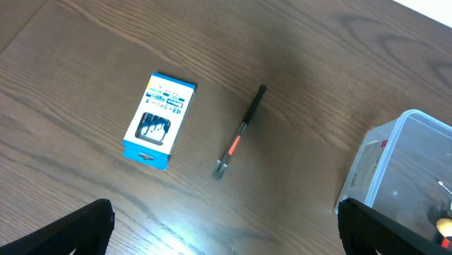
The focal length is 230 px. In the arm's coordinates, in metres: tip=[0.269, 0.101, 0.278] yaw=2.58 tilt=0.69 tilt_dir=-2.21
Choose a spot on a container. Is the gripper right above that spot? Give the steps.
Container: pixel (402, 163)
Spot straight below the gripper: (213, 189)
Error right in the picture ≈ 0.336 m
Error up in the picture ≈ 0.047 m
Picture right, in the arm's axes = (cos(yaw), sin(yaw)) = (cos(2.58), sin(2.58)) = (-0.846, 0.533)
Picture up, in the arm's axes = (-sin(yaw), cos(yaw)) = (-0.533, -0.846)
Move = error right × picture right + error up × picture up = 0.336 × (-0.846, 0.533) + 0.047 × (-0.533, -0.846) = (-0.309, 0.139) m
Target = tip + move = (0.269, 0.101) + (-0.309, 0.139) = (-0.040, 0.240) m
Distance to move = √((-0.309)² + 0.139²) = 0.339 m
Lined up (within 0.02 m)? 0.339 ≥ 0.02, so no
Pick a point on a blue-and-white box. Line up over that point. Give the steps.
Blue-and-white box: pixel (154, 128)
Spot straight below the gripper: (213, 189)
Error right in the picture ≈ -0.100 m
Error up in the picture ≈ 0.094 m
Picture right, in the arm's axes = (cos(yaw), sin(yaw)) = (cos(2.58), sin(2.58)) = (-0.846, 0.533)
Picture up, in the arm's axes = (-sin(yaw), cos(yaw)) = (-0.533, -0.846)
Move = error right × picture right + error up × picture up = -0.100 × (-0.846, 0.533) + 0.094 × (-0.533, -0.846) = (0.034, -0.133) m
Target = tip + move = (0.269, 0.101) + (0.034, -0.133) = (0.303, -0.032) m
Distance to move = √(0.034² + (-0.133)²) = 0.137 m
Lined up before moving (within 0.02 m)? 0.137 ≥ 0.02, so no
